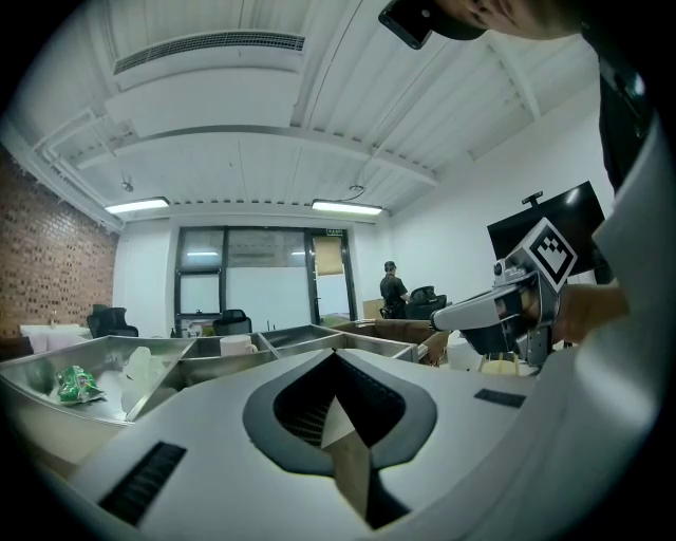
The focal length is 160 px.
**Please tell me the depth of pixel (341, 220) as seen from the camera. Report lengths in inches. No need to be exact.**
132

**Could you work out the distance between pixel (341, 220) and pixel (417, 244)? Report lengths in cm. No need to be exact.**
166

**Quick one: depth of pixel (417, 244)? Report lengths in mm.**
2961

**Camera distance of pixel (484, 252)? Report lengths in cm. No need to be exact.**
187

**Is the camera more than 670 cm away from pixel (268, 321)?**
No

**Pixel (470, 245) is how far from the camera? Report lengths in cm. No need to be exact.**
206

